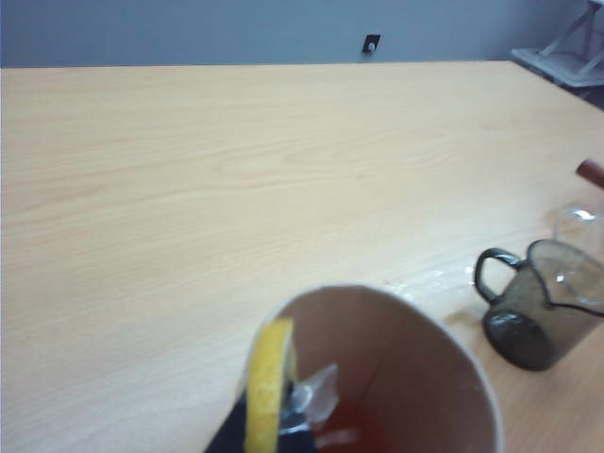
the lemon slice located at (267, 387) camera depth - 3 inches
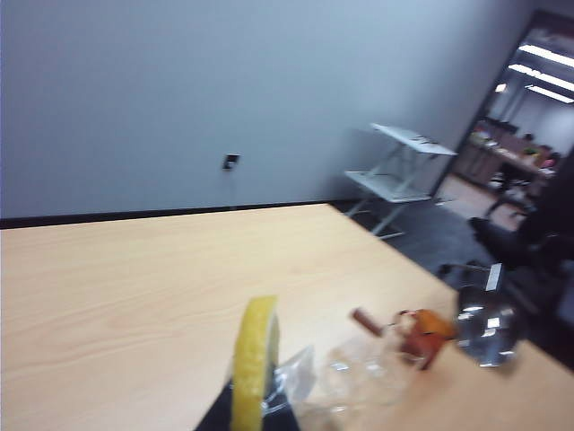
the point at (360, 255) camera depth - 32 inches
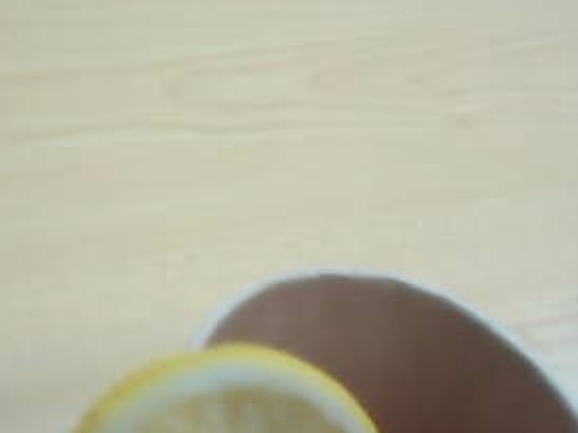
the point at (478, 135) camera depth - 16 inches
